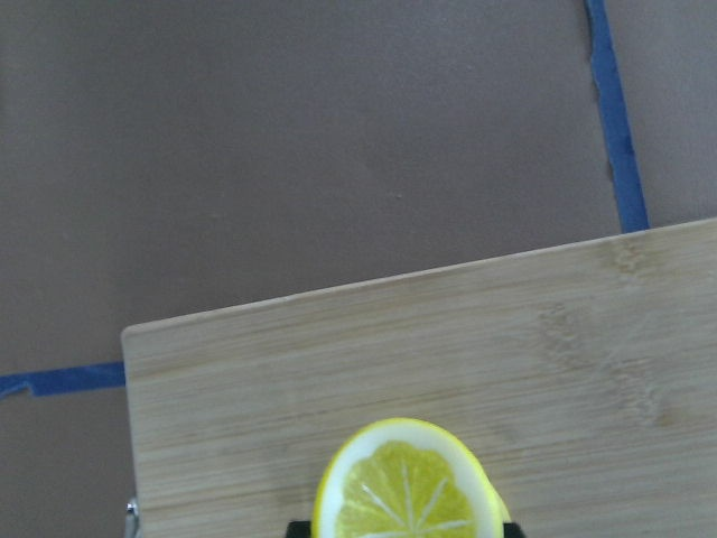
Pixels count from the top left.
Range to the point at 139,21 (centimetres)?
The point at 139,21 sits about 23.1 cm away.

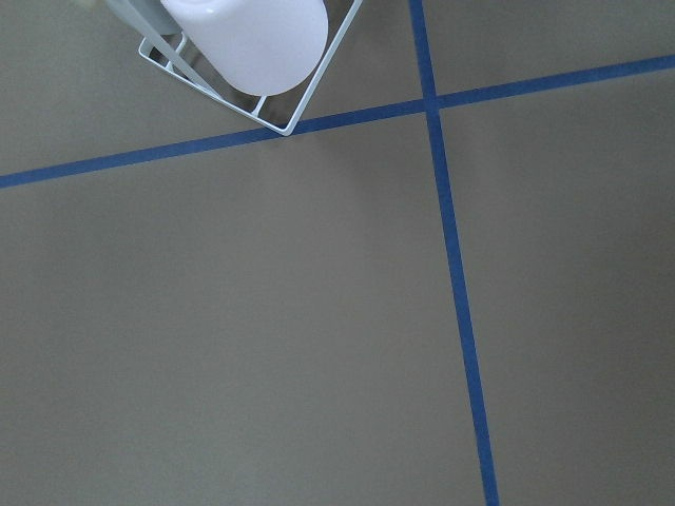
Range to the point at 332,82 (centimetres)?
The point at 332,82 sits about 37.9 cm away.

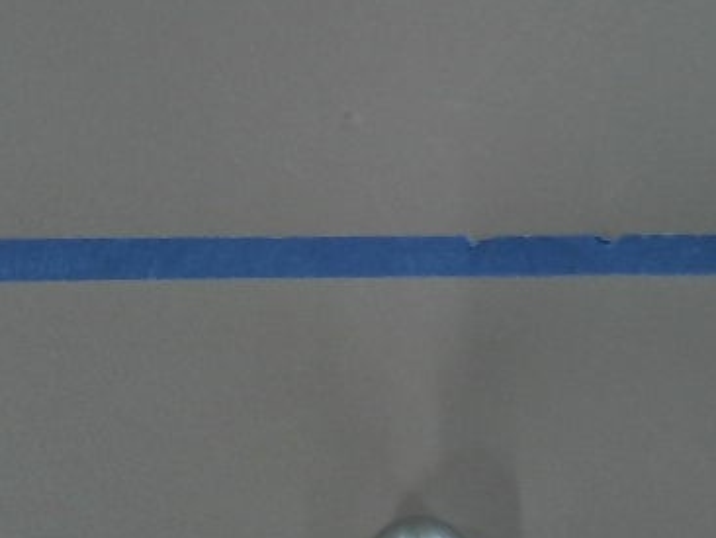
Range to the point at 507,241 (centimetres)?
The point at 507,241 sits about 21.8 cm away.

